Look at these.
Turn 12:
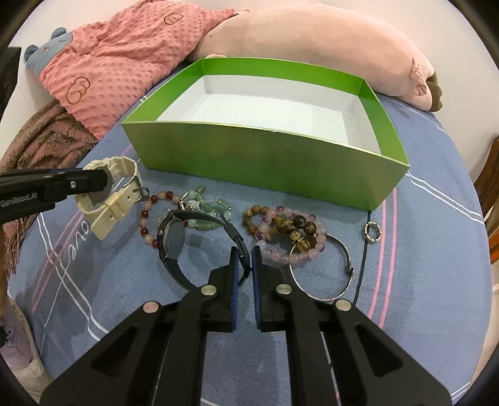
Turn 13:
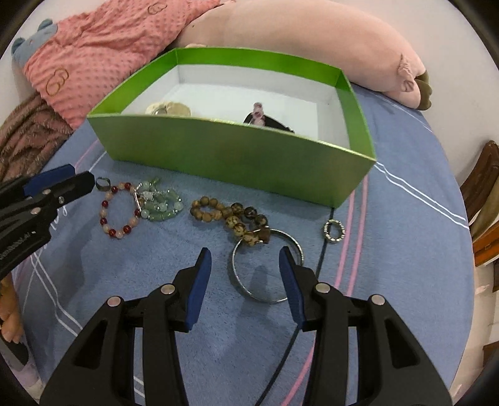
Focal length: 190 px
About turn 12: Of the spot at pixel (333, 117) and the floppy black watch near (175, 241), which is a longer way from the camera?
spot at pixel (333, 117)
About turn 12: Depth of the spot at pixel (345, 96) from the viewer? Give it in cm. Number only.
24.6
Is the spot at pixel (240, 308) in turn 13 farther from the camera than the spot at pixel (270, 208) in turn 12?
No.
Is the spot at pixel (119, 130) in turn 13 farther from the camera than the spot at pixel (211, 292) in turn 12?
Yes.
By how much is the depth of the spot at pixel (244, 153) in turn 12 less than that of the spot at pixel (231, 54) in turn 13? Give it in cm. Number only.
7.4
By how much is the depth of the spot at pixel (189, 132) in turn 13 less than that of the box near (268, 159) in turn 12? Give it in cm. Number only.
2.0
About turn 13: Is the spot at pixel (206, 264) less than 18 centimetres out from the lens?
Yes.
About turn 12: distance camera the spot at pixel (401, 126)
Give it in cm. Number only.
26.5
